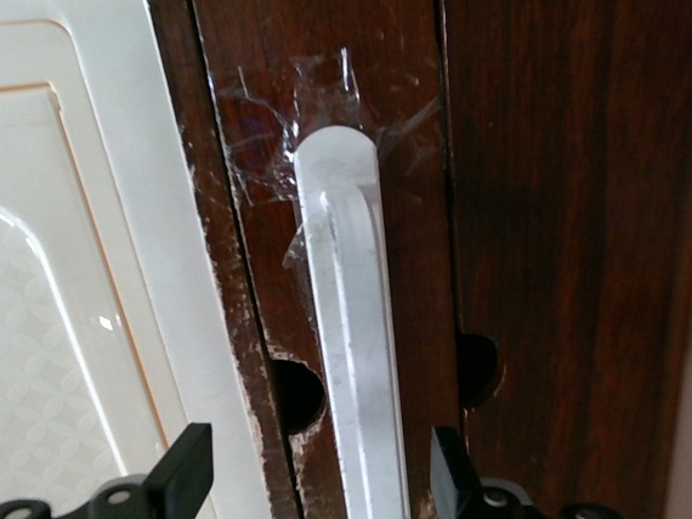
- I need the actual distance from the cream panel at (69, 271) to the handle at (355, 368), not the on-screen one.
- Roughly 118 millimetres
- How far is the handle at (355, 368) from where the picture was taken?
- Roughly 182 millimetres
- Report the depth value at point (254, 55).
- Roughly 157 millimetres
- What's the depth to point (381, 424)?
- Roughly 193 millimetres
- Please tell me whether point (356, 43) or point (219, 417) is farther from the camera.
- Point (219, 417)
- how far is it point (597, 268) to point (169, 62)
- Roughly 188 millimetres
